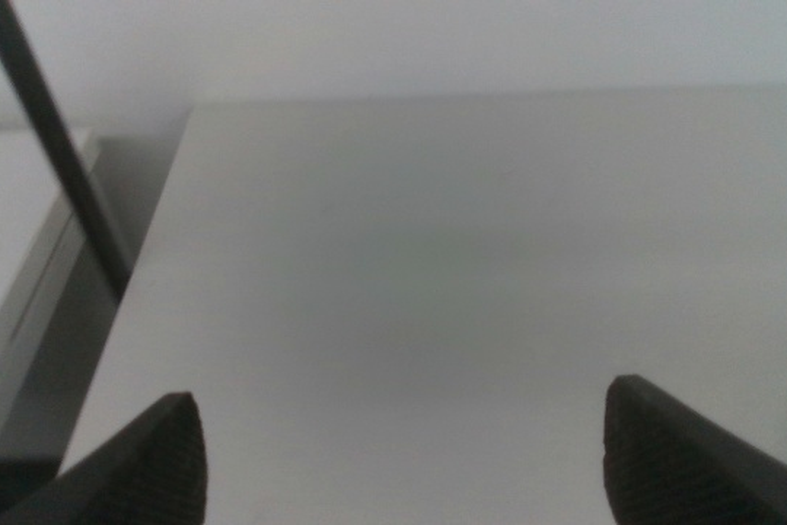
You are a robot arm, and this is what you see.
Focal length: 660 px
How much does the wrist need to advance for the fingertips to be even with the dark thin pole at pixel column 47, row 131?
287 millimetres in the pointing direction.
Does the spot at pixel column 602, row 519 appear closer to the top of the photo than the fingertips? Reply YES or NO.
NO.
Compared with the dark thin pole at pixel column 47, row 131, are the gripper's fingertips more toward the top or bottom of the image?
The gripper's fingertips are nearer the bottom of the image than the dark thin pole at pixel column 47, row 131.
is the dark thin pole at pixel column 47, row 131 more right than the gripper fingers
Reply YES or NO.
NO
